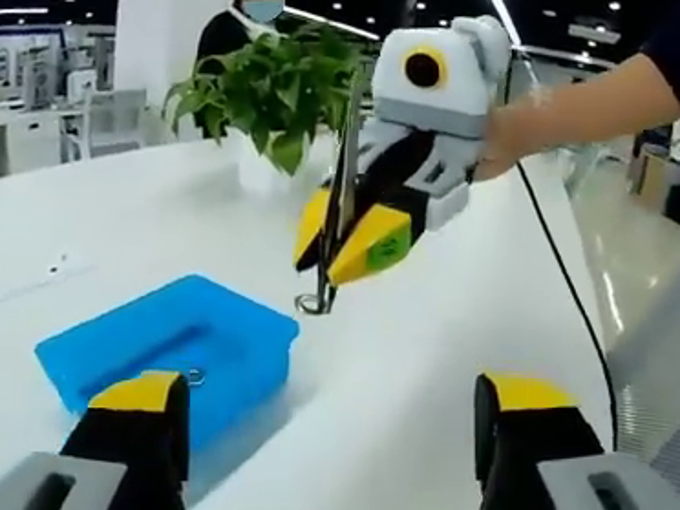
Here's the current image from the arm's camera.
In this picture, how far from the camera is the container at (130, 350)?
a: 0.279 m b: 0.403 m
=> a
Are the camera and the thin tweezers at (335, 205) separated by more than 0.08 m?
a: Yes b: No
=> a
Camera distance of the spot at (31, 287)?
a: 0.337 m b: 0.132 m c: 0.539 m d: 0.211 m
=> a
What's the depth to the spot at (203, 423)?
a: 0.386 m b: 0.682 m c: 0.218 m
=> c
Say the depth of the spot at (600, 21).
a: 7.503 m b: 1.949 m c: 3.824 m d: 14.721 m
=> c
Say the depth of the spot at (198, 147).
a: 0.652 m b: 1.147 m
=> b
